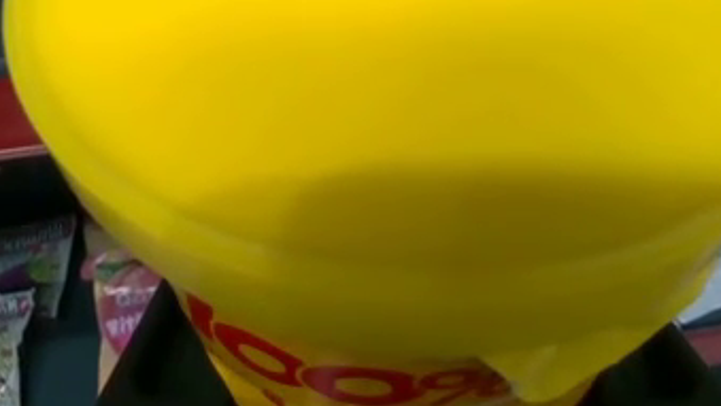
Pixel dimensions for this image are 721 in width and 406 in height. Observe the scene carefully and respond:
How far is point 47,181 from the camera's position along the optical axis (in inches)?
31.75

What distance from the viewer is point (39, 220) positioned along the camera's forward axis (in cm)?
78.9

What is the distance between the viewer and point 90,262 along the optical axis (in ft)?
2.342

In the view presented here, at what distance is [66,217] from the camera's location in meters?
0.784

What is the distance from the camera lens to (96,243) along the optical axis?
0.733 meters

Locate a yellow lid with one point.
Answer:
[424, 96]

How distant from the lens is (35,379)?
652mm

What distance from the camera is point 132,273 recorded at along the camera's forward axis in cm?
67.9
